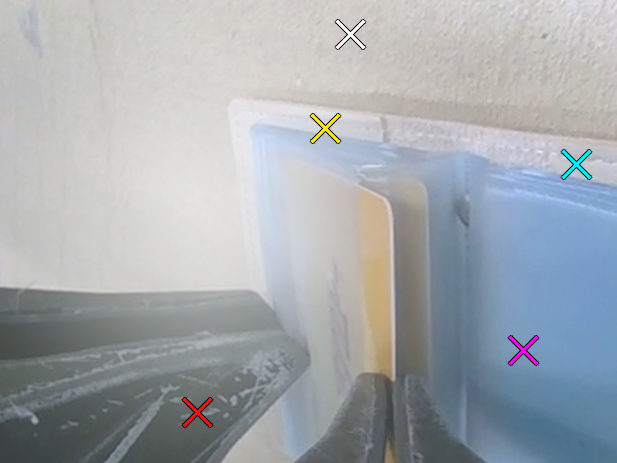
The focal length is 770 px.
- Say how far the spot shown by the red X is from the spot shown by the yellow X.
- 0.071 m
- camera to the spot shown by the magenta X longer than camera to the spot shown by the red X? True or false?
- False
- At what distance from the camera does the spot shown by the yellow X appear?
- 0.183 m
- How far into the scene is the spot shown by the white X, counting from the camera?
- 0.170 m
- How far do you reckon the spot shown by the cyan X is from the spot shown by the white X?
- 0.062 m
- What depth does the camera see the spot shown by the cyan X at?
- 0.132 m
